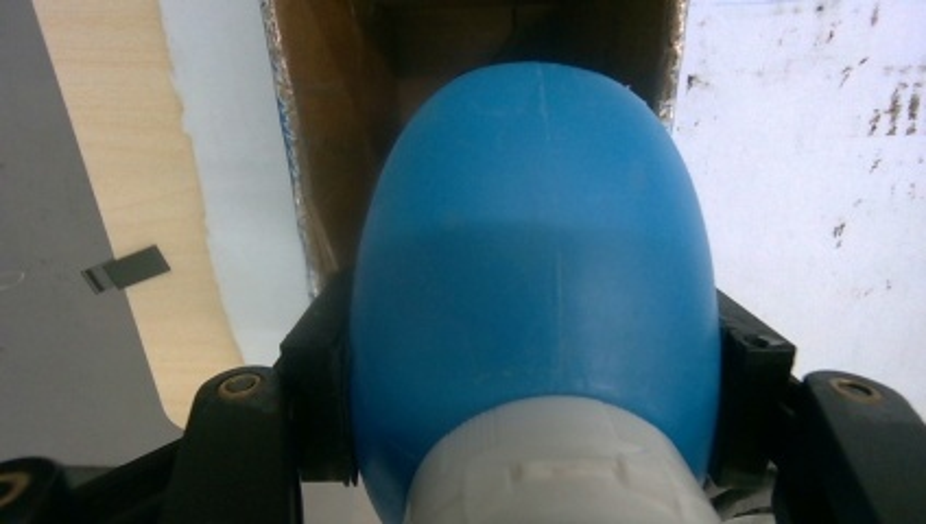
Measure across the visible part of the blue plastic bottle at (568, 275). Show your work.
Real span ≈ 6.0 cm
Endpoints: (354, 306), (709, 256)
Span in pixels = sqrt((709 - 354)^2 + (306 - 256)^2) = 359 px
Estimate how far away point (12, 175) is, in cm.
93.8
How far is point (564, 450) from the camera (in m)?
0.05
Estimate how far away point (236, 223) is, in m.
0.32
